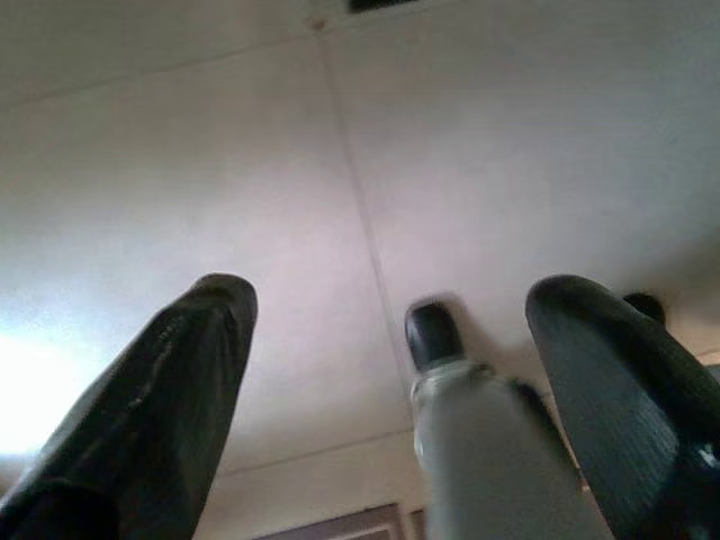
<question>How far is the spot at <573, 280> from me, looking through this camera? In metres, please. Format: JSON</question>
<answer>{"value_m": 0.094}</answer>
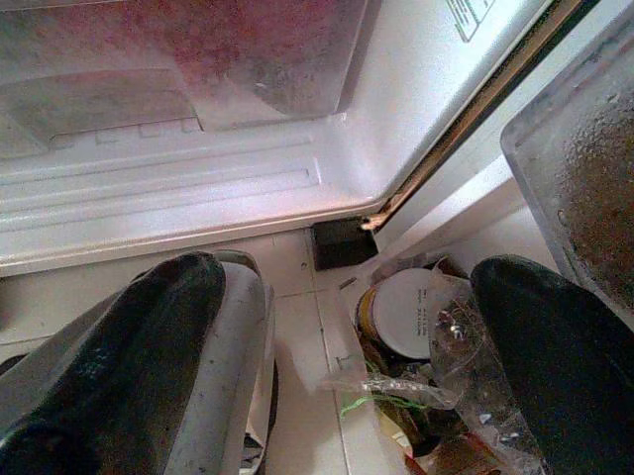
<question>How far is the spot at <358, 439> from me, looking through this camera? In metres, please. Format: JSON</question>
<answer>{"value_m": 0.536}</answer>
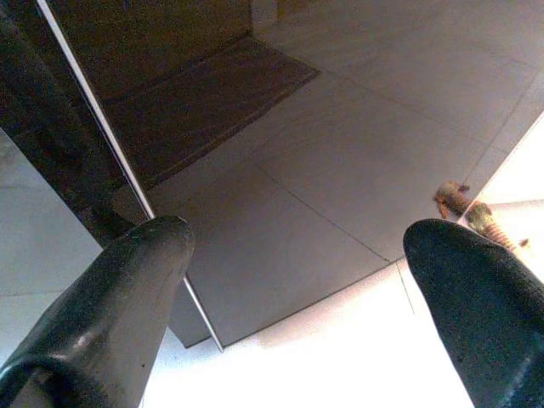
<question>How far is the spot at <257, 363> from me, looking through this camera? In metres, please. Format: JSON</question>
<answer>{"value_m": 0.731}</answer>
